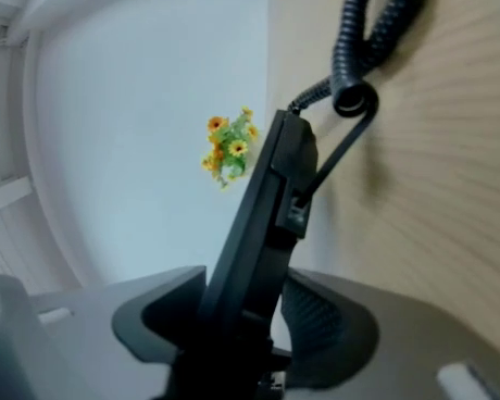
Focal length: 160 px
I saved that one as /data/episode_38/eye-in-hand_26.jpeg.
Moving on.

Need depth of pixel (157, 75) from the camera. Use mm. From where the picture was taken, pixel (157, 75) is about 623 millimetres away.
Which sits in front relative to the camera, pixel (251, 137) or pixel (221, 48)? Weighing pixel (251, 137) against pixel (221, 48) for camera distance, the nearer is pixel (251, 137).
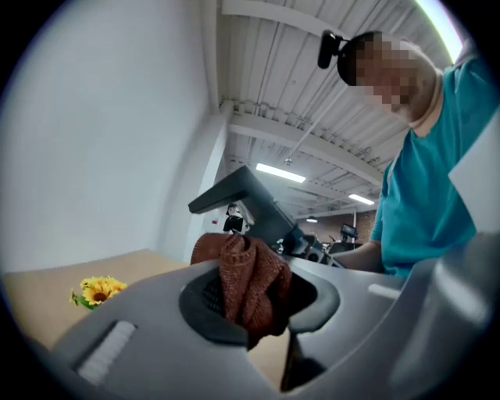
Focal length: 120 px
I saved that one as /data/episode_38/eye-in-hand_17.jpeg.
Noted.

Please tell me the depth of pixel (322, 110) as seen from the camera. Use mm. Seen from the camera, pixel (322, 110) lies at a depth of 1457 millimetres.
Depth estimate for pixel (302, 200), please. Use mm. The camera depth at pixel (302, 200) is 4949 millimetres.
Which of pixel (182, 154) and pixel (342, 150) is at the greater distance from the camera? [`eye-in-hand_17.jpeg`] Of pixel (182, 154) and pixel (342, 150), the one with the larger depth is pixel (342, 150).
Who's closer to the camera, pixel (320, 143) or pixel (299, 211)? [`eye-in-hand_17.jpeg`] Comparing pixel (320, 143) with pixel (299, 211), the nearer to the camera is pixel (320, 143).
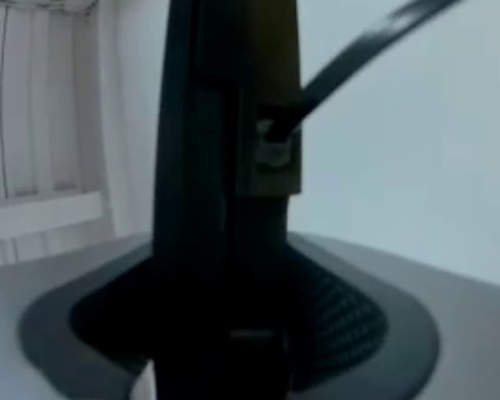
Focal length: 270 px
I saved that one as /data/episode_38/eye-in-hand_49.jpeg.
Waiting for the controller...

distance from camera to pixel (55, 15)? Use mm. Pixel (55, 15) has a depth from the camera of 1303 millimetres.
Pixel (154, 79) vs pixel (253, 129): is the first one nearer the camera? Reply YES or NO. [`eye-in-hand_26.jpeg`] NO
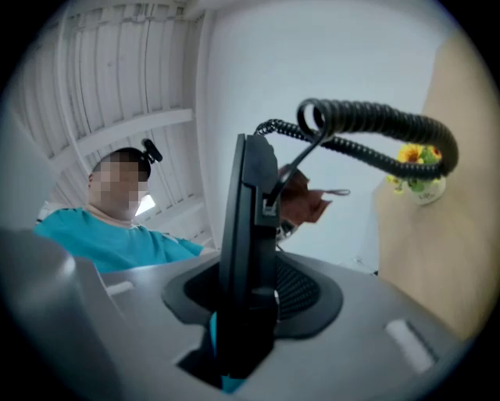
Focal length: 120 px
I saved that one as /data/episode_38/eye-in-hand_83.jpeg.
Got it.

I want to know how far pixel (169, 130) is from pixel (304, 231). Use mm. The actual distance between pixel (169, 130) and pixel (304, 231) is close to 2107 millimetres.
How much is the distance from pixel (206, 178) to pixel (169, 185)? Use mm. The Euclidean distance from pixel (206, 178) to pixel (169, 185) measures 698 millimetres.
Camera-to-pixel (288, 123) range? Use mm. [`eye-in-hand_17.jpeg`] Pixel (288, 123) is at a depth of 1904 millimetres.
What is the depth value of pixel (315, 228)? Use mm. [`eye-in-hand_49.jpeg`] Measured from the camera, pixel (315, 228) is 917 millimetres away.
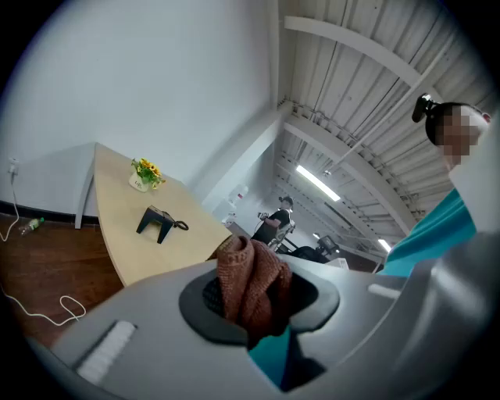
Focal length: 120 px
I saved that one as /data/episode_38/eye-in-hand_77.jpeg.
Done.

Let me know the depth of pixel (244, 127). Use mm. The z-distance from the camera to pixel (244, 127) is 1633 millimetres.
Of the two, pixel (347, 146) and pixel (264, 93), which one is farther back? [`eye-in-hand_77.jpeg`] For pixel (347, 146) versus pixel (264, 93), the deeper object is pixel (347, 146).
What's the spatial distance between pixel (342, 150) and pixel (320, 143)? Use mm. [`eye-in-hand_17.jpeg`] The actual distance between pixel (342, 150) and pixel (320, 143) is close to 585 millimetres.
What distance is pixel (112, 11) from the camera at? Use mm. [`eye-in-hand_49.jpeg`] From the lens, pixel (112, 11) is about 1274 millimetres away.
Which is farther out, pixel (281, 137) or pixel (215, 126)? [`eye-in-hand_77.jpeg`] Of pixel (281, 137) and pixel (215, 126), the one with the larger depth is pixel (281, 137).
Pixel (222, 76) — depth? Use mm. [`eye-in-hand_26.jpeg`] The camera sees pixel (222, 76) at a depth of 639 millimetres.
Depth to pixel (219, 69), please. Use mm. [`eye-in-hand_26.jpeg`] The estimated depth of pixel (219, 69) from the camera is 624 millimetres.
